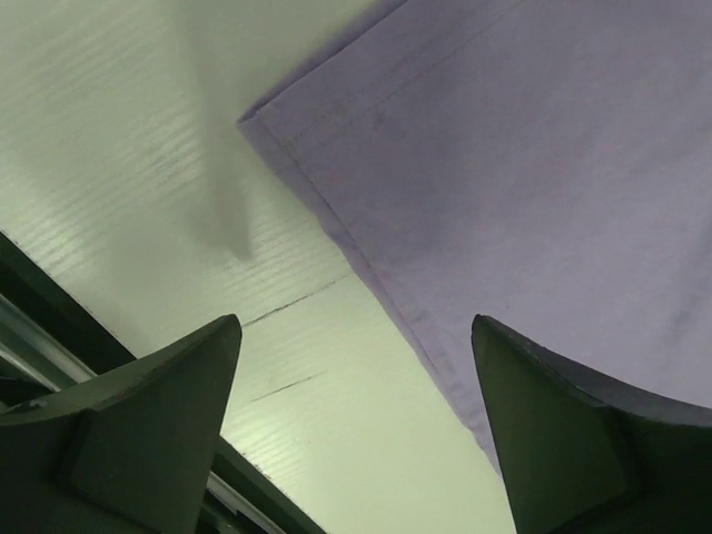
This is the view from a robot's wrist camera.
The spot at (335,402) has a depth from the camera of 211 mm.
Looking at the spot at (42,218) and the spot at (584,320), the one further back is the spot at (584,320).
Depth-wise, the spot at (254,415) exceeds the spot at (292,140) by 68 mm.
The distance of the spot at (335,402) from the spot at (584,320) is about 126 mm.
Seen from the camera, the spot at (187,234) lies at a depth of 157 mm.
